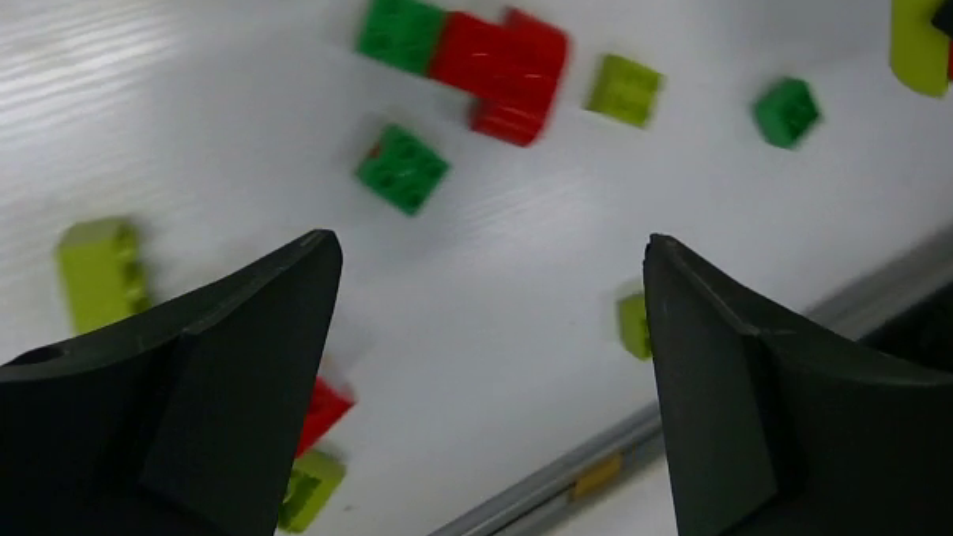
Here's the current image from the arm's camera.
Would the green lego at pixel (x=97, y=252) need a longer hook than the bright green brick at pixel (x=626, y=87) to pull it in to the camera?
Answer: no
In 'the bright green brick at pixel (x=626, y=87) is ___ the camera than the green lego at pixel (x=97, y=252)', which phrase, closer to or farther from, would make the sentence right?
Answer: farther from
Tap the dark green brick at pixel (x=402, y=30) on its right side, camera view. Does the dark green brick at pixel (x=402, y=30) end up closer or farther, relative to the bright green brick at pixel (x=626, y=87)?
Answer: farther
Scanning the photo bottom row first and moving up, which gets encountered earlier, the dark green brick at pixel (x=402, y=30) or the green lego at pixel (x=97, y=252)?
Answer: the green lego
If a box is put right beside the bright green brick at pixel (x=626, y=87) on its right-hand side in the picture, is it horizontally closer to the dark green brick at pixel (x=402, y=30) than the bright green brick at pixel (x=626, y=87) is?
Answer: no
